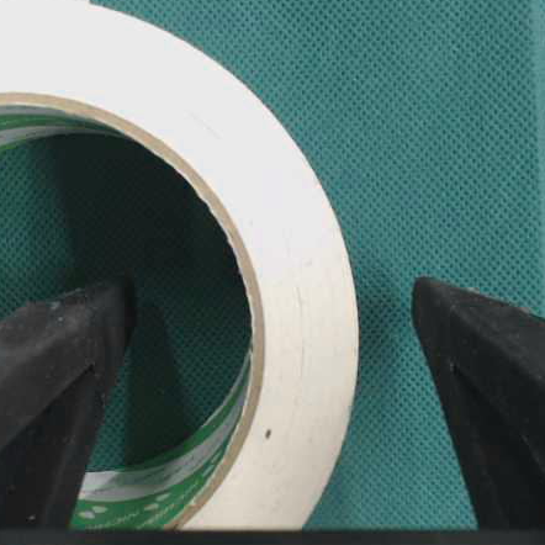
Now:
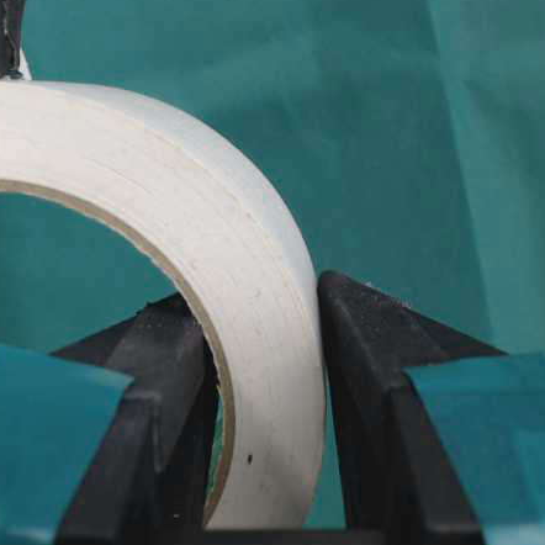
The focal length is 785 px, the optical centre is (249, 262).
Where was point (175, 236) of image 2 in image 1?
moved
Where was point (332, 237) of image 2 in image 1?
hidden
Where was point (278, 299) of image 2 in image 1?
moved
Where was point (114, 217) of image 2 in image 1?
moved
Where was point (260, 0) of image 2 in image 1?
out of view
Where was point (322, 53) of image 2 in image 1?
out of view
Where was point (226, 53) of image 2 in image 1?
out of view
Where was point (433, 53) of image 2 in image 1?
out of view
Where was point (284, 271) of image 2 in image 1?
moved
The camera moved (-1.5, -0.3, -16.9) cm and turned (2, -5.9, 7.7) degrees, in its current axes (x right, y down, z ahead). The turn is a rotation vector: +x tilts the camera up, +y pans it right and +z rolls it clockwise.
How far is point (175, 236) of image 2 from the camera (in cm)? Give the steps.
Same point in image 1: it moved, so can't triangulate
Depth by eye ≈ 11.8 cm
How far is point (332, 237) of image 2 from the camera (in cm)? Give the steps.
Same point in image 1: hidden, so can't triangulate
Depth by eye ≈ 36.5 cm
